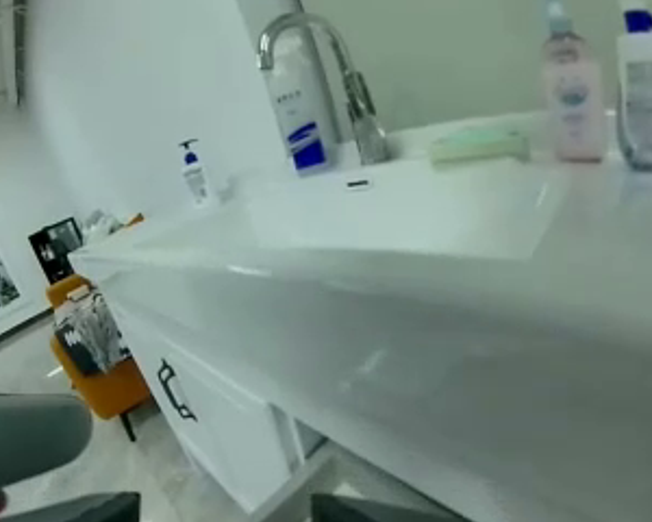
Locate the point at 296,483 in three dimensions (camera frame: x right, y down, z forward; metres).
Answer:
(-0.016, 0.192, 0.247)

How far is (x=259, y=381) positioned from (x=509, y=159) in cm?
37.2

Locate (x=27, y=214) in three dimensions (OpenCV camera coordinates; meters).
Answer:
(-3.400, -0.743, 2.871)

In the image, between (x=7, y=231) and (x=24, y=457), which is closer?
(x=24, y=457)

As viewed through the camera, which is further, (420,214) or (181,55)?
(181,55)

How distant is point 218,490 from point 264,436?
0.742 m

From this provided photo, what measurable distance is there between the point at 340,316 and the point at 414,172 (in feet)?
1.350

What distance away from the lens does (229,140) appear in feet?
2.853

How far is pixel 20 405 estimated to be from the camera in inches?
2.38

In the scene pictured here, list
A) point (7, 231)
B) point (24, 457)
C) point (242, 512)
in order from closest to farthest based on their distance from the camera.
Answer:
point (24, 457) < point (242, 512) < point (7, 231)

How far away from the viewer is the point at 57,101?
69.80 inches

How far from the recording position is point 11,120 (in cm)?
269.5

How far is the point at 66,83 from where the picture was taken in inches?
60.69

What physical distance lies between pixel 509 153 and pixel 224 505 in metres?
0.998

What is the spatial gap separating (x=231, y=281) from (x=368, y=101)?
0.455 m

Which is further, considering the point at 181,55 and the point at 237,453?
the point at 181,55

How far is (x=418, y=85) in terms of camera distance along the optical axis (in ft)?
2.294

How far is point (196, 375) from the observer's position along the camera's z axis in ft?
1.176

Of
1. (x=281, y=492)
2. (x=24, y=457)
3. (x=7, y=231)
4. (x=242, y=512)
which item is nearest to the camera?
(x=24, y=457)

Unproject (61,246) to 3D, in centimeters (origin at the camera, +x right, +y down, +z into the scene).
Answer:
(-288.1, -28.9, 292.2)

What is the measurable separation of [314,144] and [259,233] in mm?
208

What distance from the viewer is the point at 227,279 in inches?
5.27

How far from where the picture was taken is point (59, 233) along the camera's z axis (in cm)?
289.5
